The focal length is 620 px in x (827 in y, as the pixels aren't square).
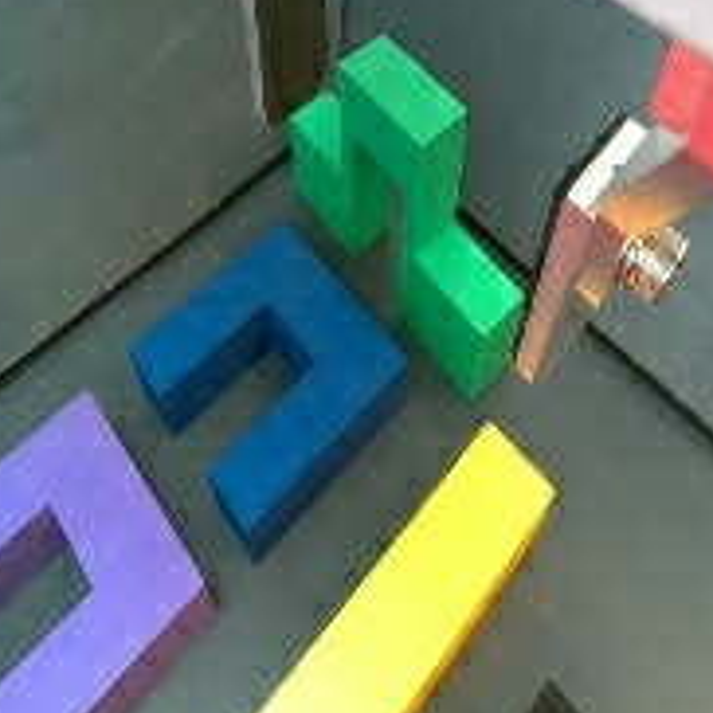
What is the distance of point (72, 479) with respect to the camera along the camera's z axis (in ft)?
0.91

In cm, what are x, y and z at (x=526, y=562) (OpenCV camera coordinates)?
(8.0, 7.3, 29.0)

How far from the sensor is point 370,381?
0.30 m

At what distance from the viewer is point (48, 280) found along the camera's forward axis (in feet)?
1.11

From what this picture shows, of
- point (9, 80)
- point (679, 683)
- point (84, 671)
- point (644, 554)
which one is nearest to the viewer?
point (84, 671)

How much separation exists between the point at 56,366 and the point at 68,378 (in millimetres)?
10

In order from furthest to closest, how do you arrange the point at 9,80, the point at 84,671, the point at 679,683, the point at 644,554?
the point at 9,80 > the point at 644,554 > the point at 679,683 > the point at 84,671

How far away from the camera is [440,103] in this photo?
28.2cm

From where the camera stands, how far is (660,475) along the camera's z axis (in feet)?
1.01

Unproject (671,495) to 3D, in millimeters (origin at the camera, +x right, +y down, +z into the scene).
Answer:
(158, 52, 305)

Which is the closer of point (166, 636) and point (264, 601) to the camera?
point (166, 636)

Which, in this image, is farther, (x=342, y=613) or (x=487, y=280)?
(x=487, y=280)

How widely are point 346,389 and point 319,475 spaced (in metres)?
0.03

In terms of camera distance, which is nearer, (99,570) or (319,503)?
(99,570)

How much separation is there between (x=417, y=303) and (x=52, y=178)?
207mm

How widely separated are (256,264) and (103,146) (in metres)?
0.11

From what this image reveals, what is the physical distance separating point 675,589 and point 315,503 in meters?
0.17

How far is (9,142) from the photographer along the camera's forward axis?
1.058ft

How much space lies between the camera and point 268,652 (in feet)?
0.90

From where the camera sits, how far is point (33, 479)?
0.908 ft

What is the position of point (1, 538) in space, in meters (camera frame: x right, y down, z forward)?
(-0.152, 0.058, 0.265)

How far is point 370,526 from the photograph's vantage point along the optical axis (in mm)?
299

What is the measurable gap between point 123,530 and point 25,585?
0.199ft
